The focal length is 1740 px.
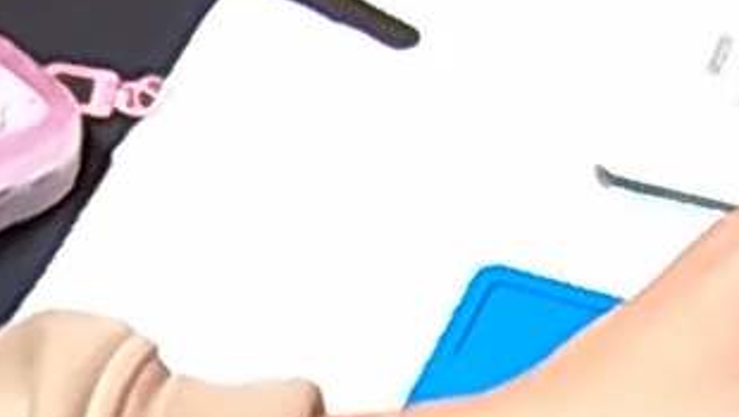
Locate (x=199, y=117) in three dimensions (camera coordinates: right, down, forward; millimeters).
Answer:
(-44, -24, 464)

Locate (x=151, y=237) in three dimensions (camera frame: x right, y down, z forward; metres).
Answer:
(-0.053, 0.007, 0.438)

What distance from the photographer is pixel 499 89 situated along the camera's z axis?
460 millimetres

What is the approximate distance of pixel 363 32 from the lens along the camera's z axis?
48.5 centimetres

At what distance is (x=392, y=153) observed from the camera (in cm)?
45.2

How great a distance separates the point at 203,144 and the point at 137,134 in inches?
0.71

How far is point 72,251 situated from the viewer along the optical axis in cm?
43.8

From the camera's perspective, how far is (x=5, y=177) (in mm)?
426

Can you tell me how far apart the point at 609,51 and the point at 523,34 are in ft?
0.09

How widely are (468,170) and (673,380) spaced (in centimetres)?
13.4

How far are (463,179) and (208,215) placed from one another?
0.06 metres

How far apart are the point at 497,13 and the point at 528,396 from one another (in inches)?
6.73

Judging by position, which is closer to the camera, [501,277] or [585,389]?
[585,389]

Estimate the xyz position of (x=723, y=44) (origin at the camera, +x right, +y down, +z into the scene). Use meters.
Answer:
(0.092, -0.043, 0.448)

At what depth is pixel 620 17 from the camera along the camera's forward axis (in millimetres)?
467

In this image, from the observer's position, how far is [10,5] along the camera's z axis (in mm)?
508

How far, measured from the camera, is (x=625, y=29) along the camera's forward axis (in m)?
0.46

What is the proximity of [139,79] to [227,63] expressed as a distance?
0.03 m

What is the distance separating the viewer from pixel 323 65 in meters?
0.48
